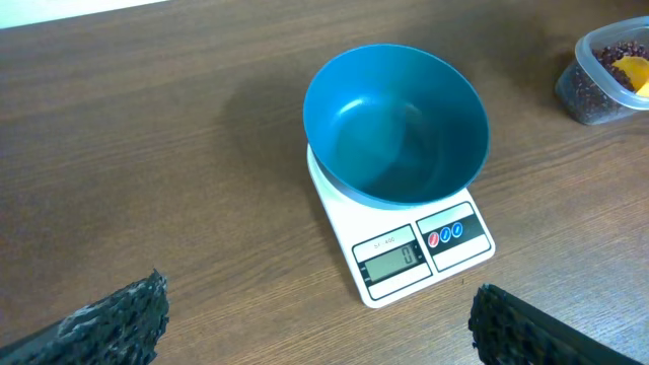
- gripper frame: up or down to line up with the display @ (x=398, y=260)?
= down
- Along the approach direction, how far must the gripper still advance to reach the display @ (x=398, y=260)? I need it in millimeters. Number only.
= 189
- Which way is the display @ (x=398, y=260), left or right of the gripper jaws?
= right
